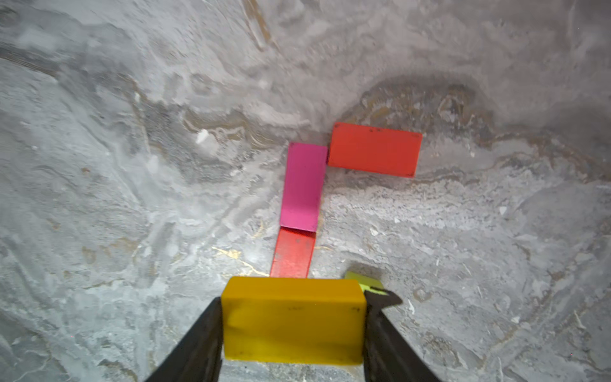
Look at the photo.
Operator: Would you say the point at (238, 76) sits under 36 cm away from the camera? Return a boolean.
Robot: True
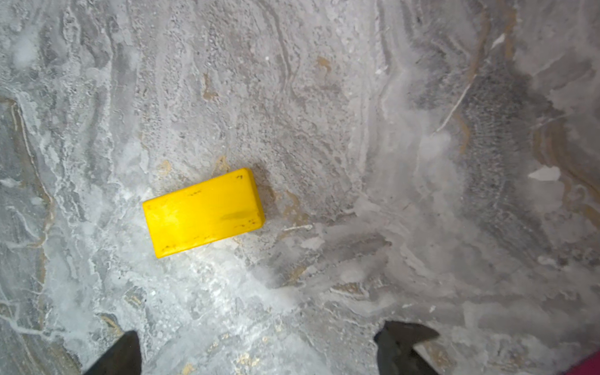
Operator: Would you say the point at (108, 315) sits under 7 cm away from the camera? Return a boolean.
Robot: False
